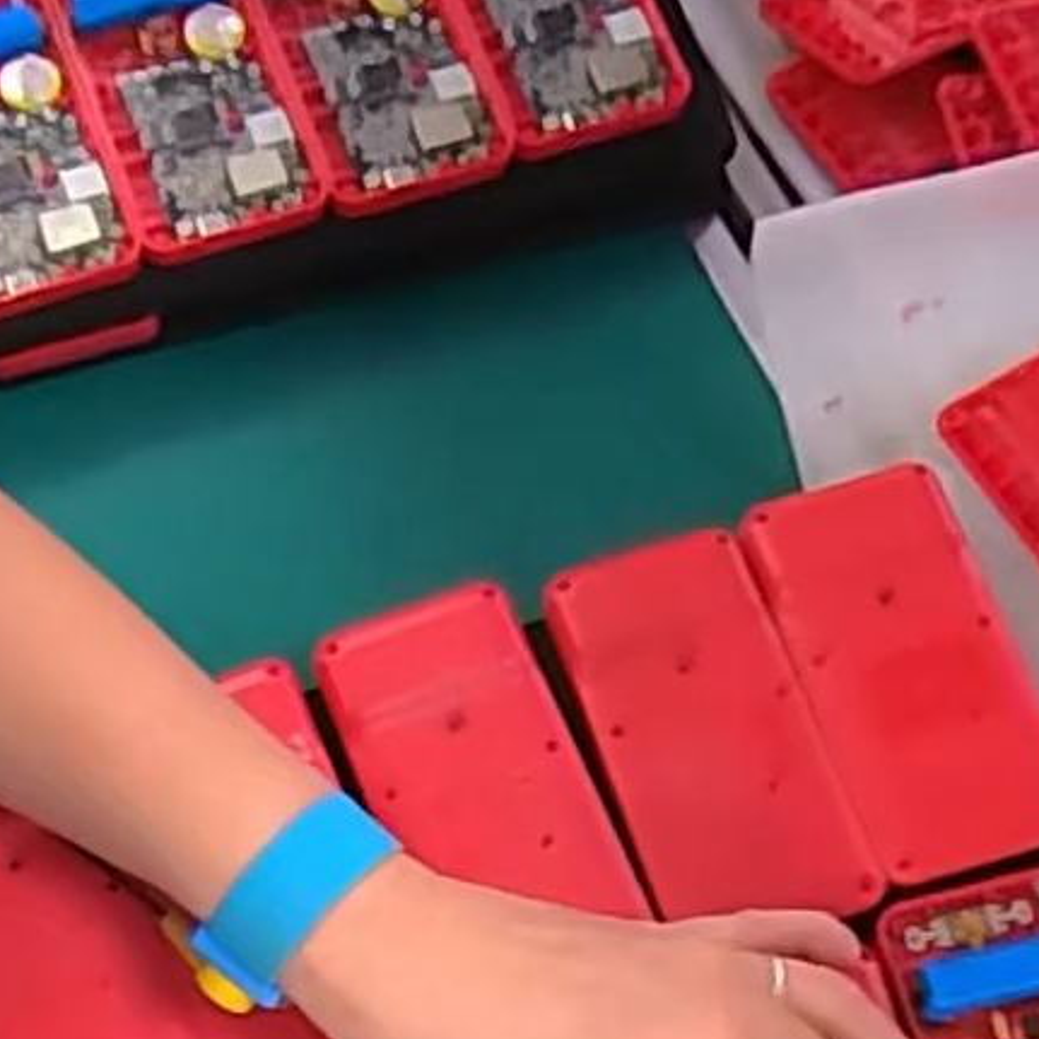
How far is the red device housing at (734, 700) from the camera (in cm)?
44.8
